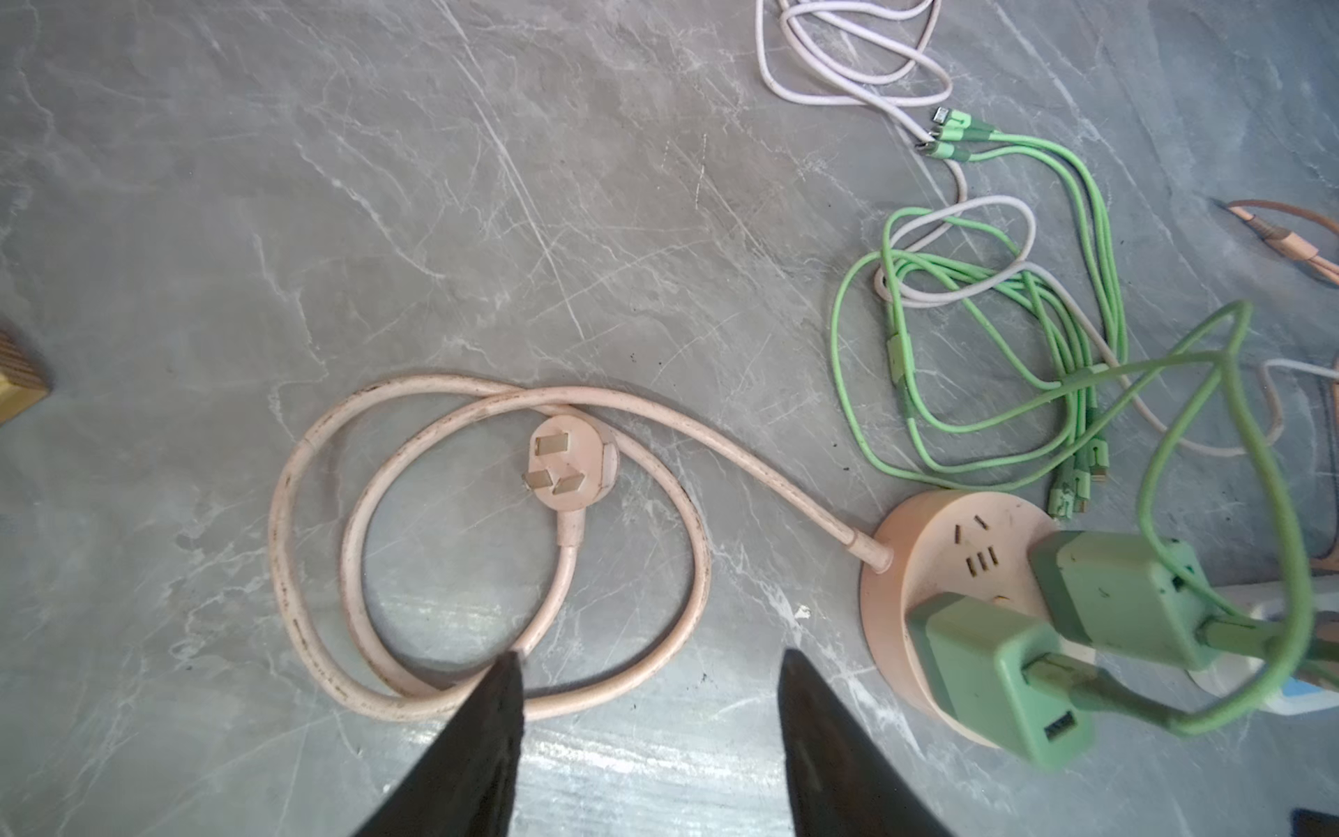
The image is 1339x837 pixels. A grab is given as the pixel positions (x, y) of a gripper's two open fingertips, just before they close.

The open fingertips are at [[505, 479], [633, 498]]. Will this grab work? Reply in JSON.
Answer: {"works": true}

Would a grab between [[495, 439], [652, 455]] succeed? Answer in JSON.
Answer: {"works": true}

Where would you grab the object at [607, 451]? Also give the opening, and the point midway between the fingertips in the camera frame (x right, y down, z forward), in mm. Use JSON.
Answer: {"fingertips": [[467, 468], [660, 518]], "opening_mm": 83, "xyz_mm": [-38, 33, 198]}

